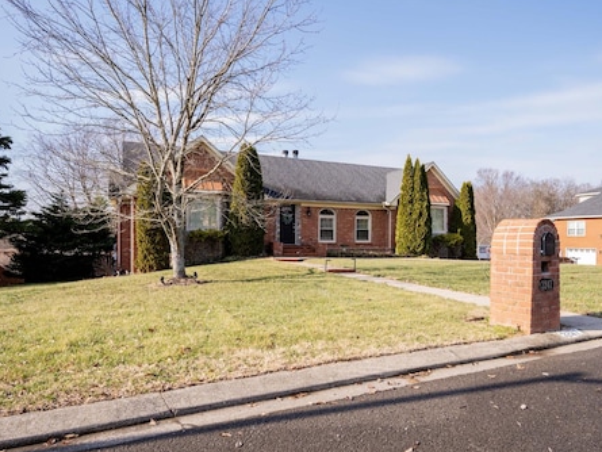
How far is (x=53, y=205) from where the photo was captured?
1920 cm

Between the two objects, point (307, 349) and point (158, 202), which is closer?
point (307, 349)

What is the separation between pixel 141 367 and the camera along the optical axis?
4.72 meters

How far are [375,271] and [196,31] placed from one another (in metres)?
8.13

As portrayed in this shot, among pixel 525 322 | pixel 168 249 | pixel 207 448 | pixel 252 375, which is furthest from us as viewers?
pixel 168 249

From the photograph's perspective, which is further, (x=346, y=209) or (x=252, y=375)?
(x=346, y=209)

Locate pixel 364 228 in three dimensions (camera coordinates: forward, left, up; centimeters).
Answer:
(2502, -346, -12)

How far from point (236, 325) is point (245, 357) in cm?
153

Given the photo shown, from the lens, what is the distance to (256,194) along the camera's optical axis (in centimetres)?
2093

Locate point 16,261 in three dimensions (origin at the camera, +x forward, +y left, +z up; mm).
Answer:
(19100, 10962, -1421)

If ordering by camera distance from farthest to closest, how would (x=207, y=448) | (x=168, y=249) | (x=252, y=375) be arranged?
1. (x=168, y=249)
2. (x=252, y=375)
3. (x=207, y=448)

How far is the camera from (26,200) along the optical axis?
20.3 m

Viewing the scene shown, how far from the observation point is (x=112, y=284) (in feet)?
41.4

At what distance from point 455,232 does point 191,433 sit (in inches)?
955

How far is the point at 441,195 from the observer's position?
25.9 metres

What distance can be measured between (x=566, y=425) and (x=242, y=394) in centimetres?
258

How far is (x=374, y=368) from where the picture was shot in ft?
15.3

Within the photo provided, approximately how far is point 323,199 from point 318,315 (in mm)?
17007

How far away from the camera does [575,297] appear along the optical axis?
884 cm

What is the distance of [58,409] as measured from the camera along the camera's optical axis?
12.3 feet

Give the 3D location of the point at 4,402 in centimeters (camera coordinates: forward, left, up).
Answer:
(386, 234, -140)

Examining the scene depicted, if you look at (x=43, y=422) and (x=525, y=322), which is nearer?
(x=43, y=422)

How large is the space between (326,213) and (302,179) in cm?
241
